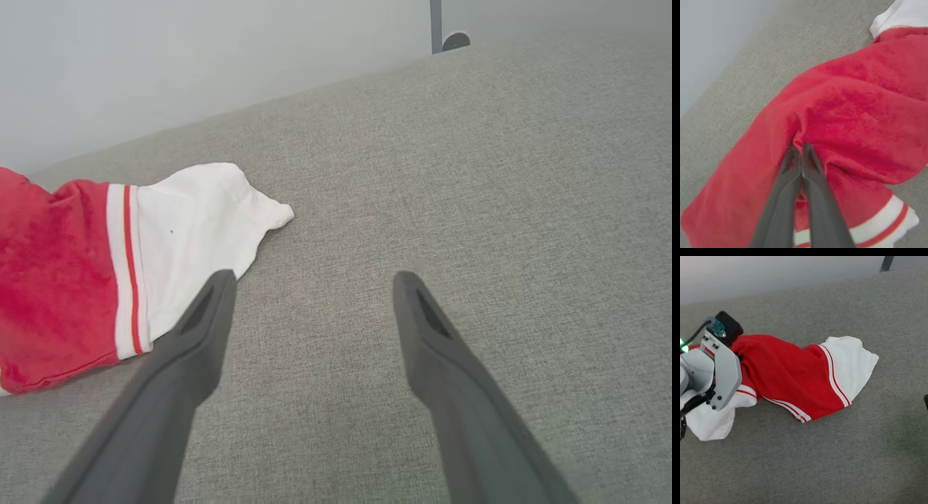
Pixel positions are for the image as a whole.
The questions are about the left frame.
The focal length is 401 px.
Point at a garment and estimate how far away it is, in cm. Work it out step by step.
Position in the image: (20, 262)
Endpoints: (33, 182), (60, 383)
Span in pixels = √((60 − 33)² + (383 − 182)²) = 203 px
Physical span ≈ 12.1 cm
Distance = focal length × physical span ÷ span in pixels = 401 × 12.1 ÷ 203 = 23.9 cm
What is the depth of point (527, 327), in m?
0.190
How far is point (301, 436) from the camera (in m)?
0.184
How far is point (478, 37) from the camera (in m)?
0.644
